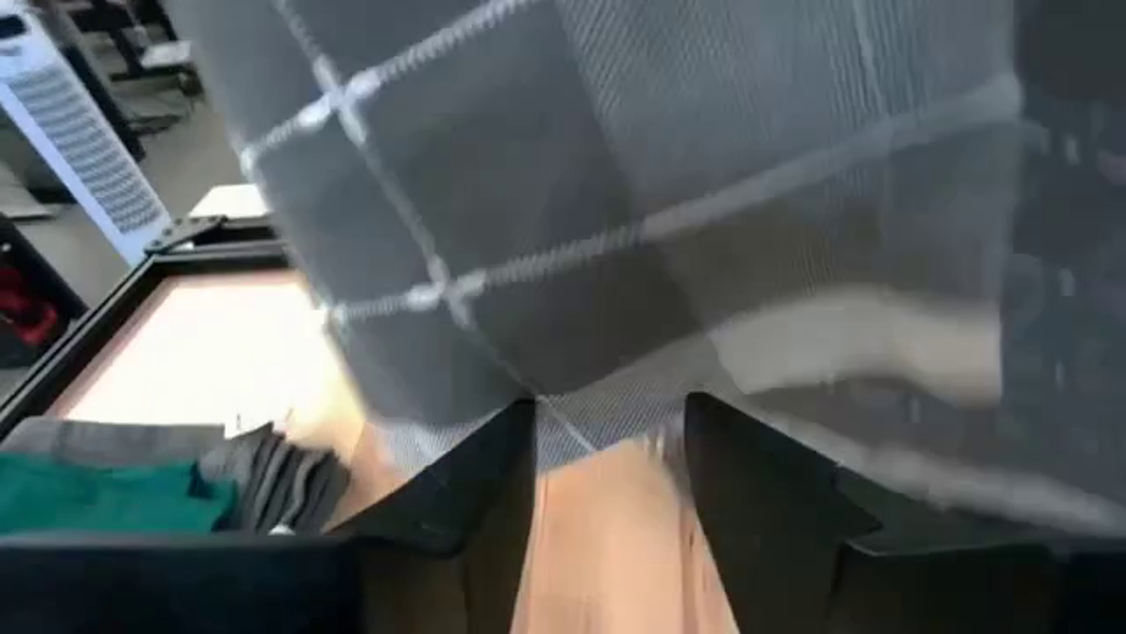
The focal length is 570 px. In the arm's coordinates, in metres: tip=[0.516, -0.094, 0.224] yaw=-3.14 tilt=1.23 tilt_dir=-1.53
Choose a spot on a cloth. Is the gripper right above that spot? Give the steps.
Cloth: pixel (57, 495)
Spot straight below the gripper: below the picture
Offset right in the picture ~ -0.342 m
Offset up in the picture ~ 0.123 m
Picture right, in the arm's axes = (cos(yaw), sin(yaw)) = (cos(-3.14), sin(-3.14)) = (-1.000, -0.002)
Picture up, in the arm's axes = (-sin(yaw), cos(yaw)) = (0.002, -1.000)
Move = offset right * picture right + offset up * picture up = -0.342 * (-1.000, -0.002) + 0.123 * (0.002, -1.000) = (0.342, -0.122) m
Goal = tip + move = (0.516, -0.094) + (0.342, -0.122) = (0.858, -0.216) m
Length of the move = sqrt(0.342**2 + (-0.122)**2) = 0.363 m
Lined up (within 0.02 m)? 0.363 >= 0.02, so no
